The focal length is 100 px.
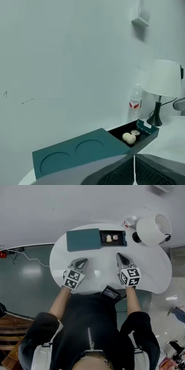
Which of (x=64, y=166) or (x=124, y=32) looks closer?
(x=64, y=166)

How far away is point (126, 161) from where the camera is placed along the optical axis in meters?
0.077

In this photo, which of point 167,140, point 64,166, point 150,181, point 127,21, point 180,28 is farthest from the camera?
point 180,28

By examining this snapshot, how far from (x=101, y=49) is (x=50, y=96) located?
0.849 feet

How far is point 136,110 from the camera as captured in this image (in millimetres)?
438

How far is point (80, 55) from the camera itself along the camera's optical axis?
1.211 ft

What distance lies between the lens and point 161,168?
49mm

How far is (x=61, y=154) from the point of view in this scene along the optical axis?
237 millimetres

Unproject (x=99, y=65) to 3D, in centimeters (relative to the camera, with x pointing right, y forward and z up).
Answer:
(2.6, 40.1, 10.7)

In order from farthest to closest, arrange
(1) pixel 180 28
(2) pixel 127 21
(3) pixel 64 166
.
(1) pixel 180 28, (2) pixel 127 21, (3) pixel 64 166

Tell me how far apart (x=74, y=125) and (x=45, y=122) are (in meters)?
0.116

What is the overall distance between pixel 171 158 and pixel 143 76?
1.455 ft

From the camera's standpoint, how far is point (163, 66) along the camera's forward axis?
1.164ft

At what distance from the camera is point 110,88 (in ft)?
1.426

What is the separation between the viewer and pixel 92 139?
288mm

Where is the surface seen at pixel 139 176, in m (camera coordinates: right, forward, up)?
(0.041, 0.068, -0.087)

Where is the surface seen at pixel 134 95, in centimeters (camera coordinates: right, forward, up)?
(19.9, 44.0, -1.3)

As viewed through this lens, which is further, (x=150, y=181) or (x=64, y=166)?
(x=64, y=166)

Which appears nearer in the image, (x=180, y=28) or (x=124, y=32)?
(x=124, y=32)

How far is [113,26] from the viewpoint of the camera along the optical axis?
386 millimetres

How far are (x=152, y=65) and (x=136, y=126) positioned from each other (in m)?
0.327

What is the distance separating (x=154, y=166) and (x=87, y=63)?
1.239 feet

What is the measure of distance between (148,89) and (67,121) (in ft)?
1.256
